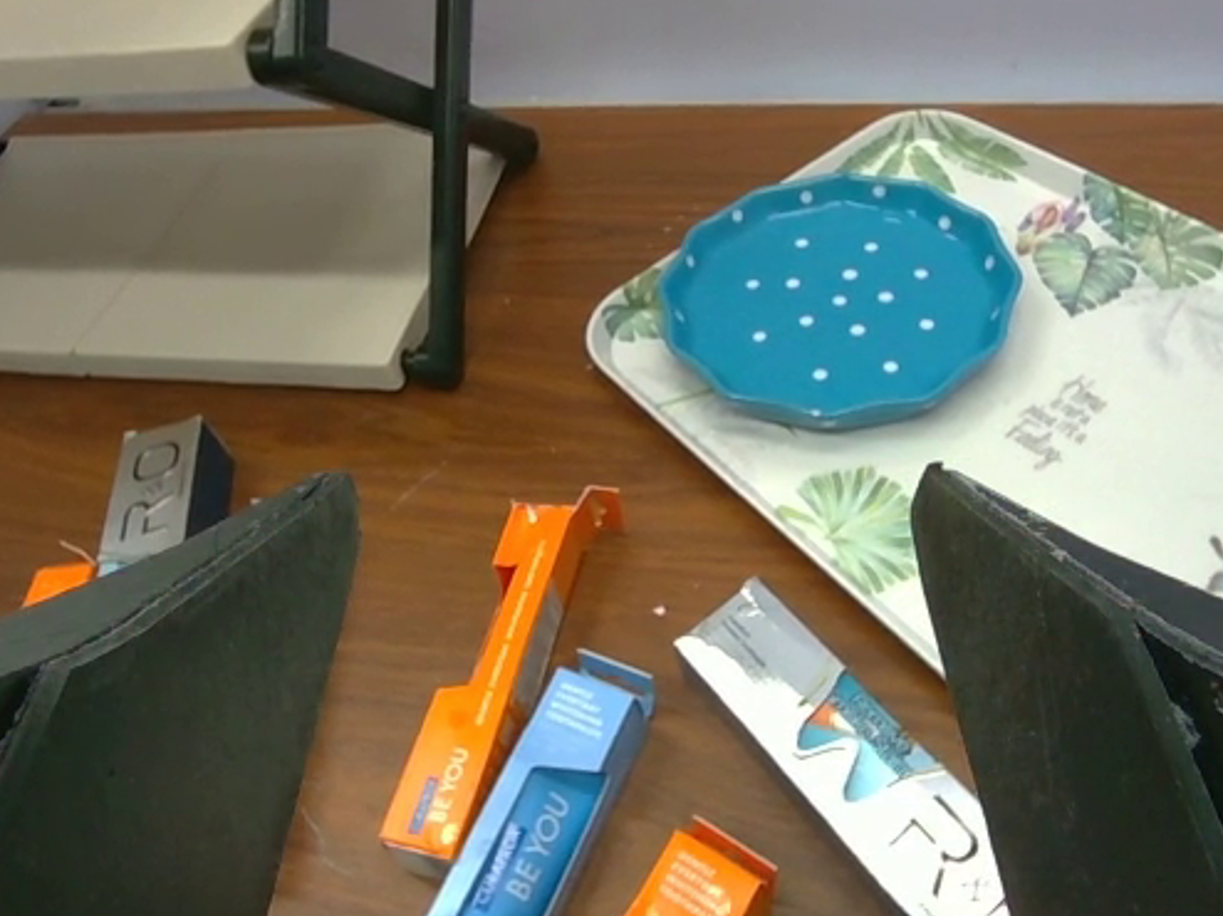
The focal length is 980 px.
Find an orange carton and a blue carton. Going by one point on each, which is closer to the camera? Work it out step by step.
Orange carton: pixel (476, 719), depth ≈ 39.8 cm
Blue carton: pixel (508, 885), depth ≈ 36.1 cm
Depths: 36.1 < 39.8
Closer: blue carton
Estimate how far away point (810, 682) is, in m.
0.38
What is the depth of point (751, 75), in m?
0.74
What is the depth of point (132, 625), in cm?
8.7
